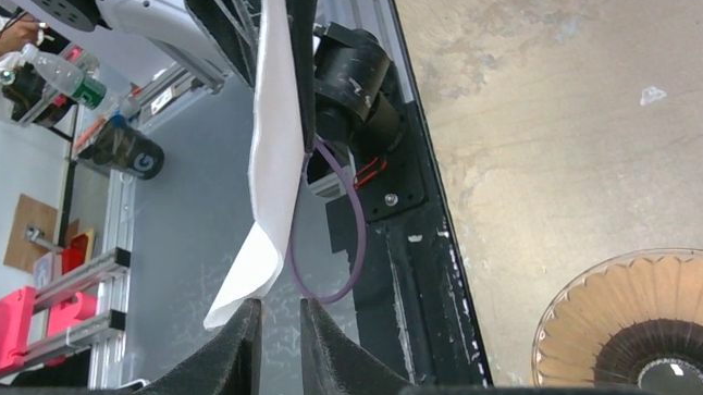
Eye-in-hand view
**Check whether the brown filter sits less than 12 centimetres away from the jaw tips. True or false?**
False

